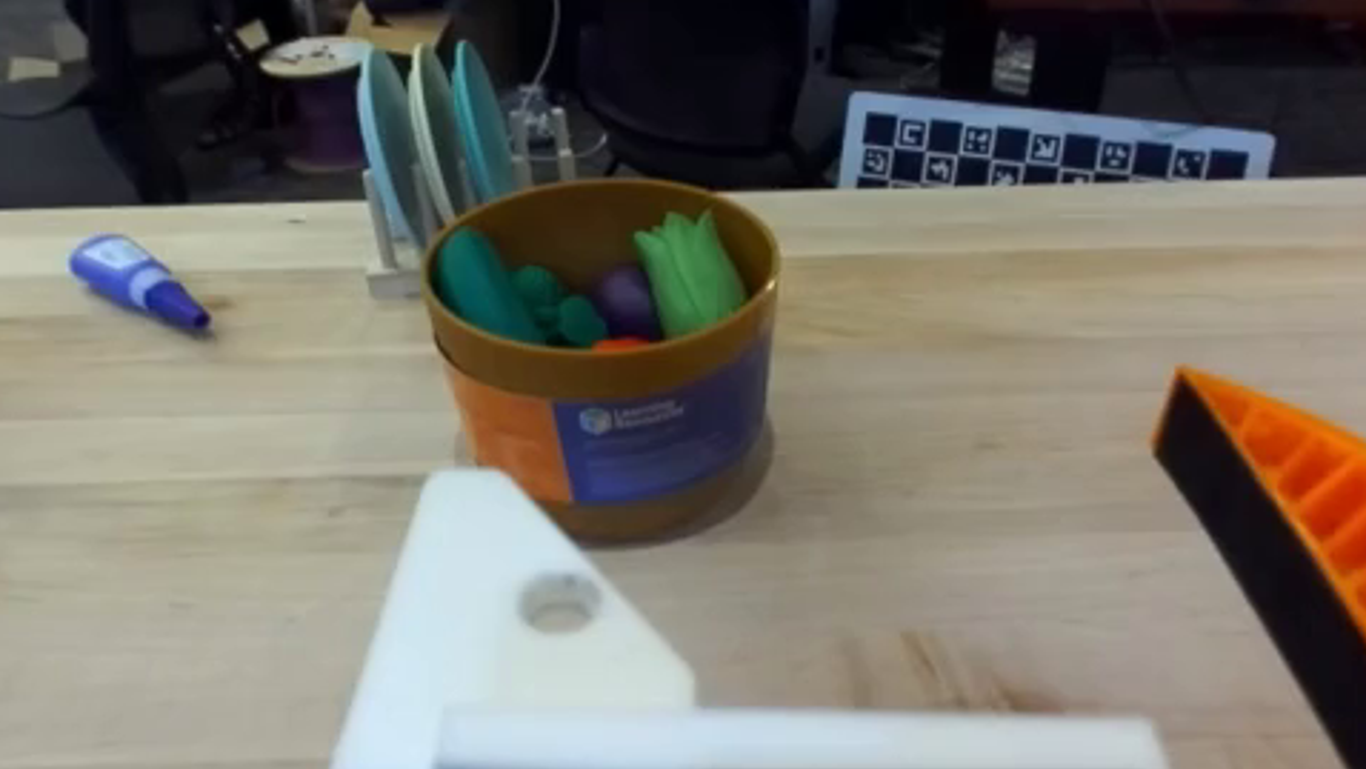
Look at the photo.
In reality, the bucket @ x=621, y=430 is 12.2 cm wide.
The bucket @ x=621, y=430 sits 37.4 cm from the camera.
